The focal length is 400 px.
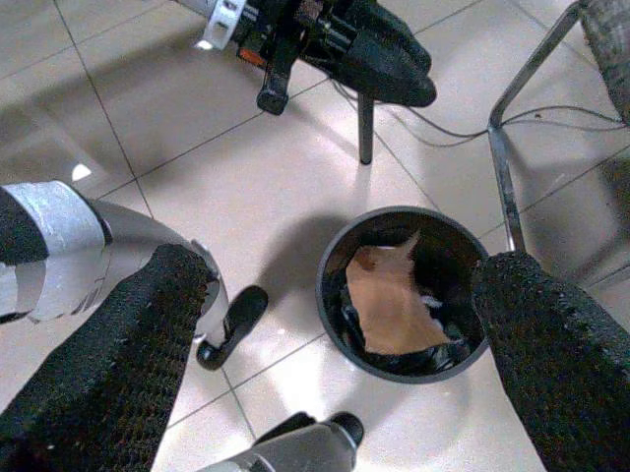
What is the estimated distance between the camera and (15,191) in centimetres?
23.8

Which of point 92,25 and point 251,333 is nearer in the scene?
point 251,333

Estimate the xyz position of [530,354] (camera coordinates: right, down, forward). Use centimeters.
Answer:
(4.3, 2.4, 7.9)

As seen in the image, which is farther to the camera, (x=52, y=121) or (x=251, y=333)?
(x=52, y=121)

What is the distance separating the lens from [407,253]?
2.256 feet

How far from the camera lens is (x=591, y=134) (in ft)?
2.846

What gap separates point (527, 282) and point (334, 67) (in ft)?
0.593

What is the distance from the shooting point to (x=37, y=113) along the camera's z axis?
105.3 cm

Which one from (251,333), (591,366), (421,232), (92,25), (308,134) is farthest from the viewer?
(92,25)

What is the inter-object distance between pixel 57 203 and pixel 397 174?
71.9 cm

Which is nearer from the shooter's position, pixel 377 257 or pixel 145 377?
pixel 145 377

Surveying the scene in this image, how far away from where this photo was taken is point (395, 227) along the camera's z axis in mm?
630

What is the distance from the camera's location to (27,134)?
1027mm

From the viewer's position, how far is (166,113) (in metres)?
1.008

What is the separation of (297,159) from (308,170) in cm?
3.9

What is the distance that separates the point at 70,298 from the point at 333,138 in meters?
0.746

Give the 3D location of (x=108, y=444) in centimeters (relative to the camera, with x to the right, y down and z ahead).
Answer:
(-3.1, 3.2, 6.0)

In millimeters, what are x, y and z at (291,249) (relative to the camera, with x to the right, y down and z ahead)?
(-48, 36, 831)

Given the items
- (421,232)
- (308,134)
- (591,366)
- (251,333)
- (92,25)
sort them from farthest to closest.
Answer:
(92,25) > (308,134) > (251,333) > (421,232) > (591,366)

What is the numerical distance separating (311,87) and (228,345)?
65.1 cm

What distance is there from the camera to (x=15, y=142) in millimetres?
1021

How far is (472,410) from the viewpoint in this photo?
68.2cm

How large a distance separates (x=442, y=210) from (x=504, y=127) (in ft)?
0.844
